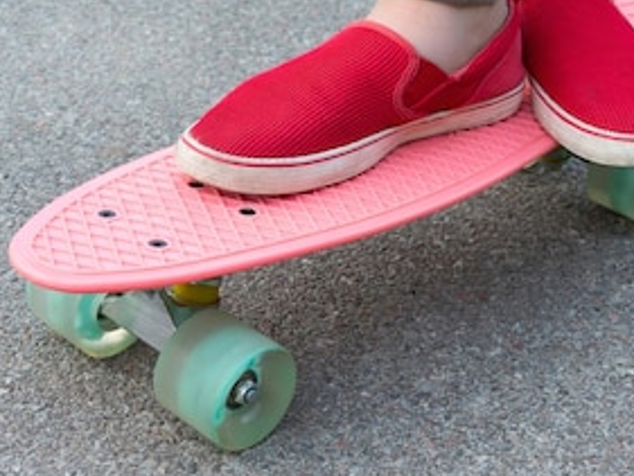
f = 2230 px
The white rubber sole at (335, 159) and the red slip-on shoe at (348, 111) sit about 25 mm from each other.
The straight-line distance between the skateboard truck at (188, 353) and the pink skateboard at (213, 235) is 62 mm.
